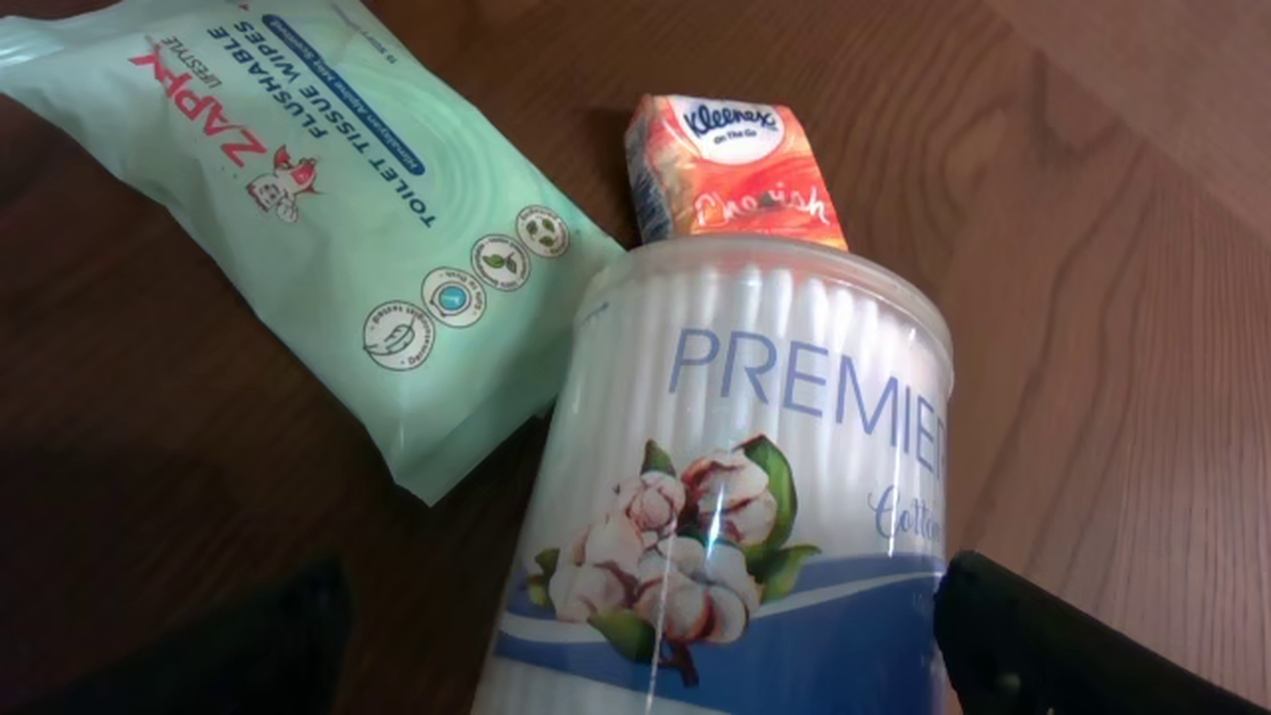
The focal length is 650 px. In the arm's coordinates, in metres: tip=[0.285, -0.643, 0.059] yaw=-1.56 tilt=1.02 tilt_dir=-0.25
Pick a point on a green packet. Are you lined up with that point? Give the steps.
Green packet: pixel (404, 249)
Going straight down, the gripper lands at: (634, 586)
Gap right in the picture ≈ -0.043 m
Gap up in the picture ≈ 0.069 m
Picture right, in the arm's axes = (cos(yaw), sin(yaw)) = (cos(-1.56), sin(-1.56)) = (0.011, -1.000)
Picture up, in the arm's axes = (-sin(yaw), cos(yaw)) = (1.000, 0.011)
Move = gap right × picture right + gap up × picture up = -0.043 × (0.011, -1.000) + 0.069 × (1.000, 0.011) = (0.069, 0.044) m
Goal = tip + move = (0.285, -0.643) + (0.069, 0.044) = (0.354, -0.599) m
Length of the move = √(0.069² + 0.044²) = 0.082 m
Lined up (within 0.02 m)? 0.082 ≥ 0.02, so no
